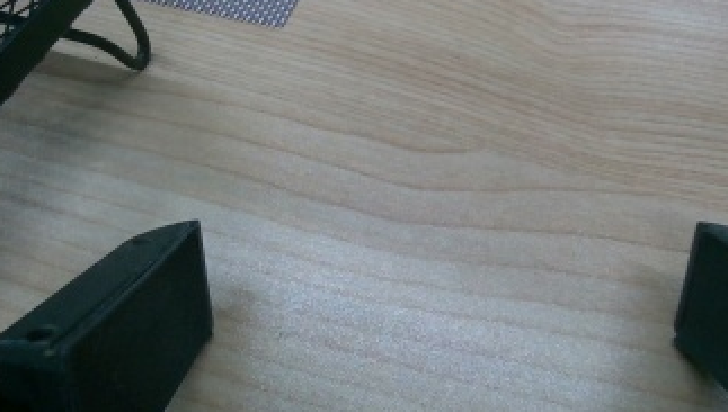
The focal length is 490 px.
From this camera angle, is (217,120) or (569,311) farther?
(217,120)

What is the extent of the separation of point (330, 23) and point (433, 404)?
3.93 inches

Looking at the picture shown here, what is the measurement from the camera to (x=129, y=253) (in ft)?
0.247

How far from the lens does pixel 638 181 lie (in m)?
0.107

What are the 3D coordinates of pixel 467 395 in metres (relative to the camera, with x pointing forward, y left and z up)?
(0.090, -0.019, -0.035)

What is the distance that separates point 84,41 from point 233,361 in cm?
8.3

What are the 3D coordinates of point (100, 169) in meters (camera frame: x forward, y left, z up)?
(0.118, 0.061, 0.008)

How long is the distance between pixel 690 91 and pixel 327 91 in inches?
3.59

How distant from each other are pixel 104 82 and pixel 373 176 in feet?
0.248

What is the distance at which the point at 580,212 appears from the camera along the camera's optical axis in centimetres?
10.4

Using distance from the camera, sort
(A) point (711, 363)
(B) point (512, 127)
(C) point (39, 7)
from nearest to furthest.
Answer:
(A) point (711, 363) → (C) point (39, 7) → (B) point (512, 127)

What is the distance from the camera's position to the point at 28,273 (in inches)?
4.25

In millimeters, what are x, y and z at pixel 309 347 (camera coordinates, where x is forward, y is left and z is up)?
(96, 10, -28)

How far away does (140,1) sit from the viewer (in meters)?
0.143

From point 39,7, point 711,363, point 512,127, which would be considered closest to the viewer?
point 711,363

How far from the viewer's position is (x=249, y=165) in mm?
116

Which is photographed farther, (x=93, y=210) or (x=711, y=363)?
(x=93, y=210)

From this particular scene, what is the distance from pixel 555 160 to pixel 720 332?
0.051m

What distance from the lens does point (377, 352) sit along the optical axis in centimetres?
9.5

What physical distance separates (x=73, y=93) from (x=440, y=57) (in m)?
0.095

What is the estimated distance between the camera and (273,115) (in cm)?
12.2

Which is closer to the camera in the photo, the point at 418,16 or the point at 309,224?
the point at 309,224

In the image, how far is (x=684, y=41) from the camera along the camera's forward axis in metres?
0.124
